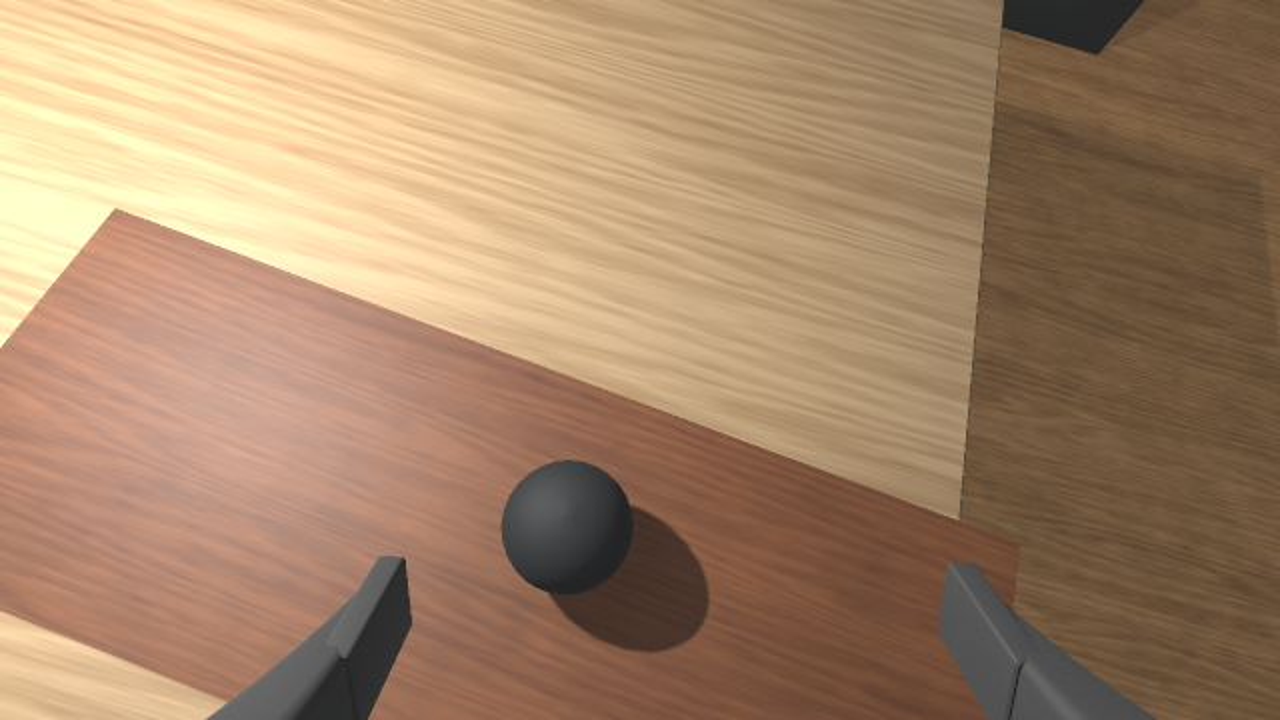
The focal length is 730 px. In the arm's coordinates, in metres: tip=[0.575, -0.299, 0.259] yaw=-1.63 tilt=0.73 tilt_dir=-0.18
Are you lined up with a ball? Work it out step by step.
Ball: pixel (567, 527)
Where the gripper would land, going straight down: (602, 646)
Offset right in the image ≈ -0.022 m
Offset up in the image ≈ 0.049 m
Image right, in the arm's axes = (cos(yaw), sin(yaw)) = (cos(-1.63), sin(-1.63)) = (-0.059, -0.998)
Image up, in the arm's axes = (-sin(yaw), cos(yaw)) = (0.998, -0.059)
Move = offset right × image right + offset up × image up = -0.022 × (-0.059, -0.998) + 0.049 × (0.998, -0.059) = (0.050, 0.019) m
Target = tip + move = (0.575, -0.299) + (0.050, 0.019) = (0.625, -0.280) m
Distance to move = √(0.050² + 0.019²) = 0.053 m
Lined up (within 0.02 m)? 0.053 ≥ 0.02, so no
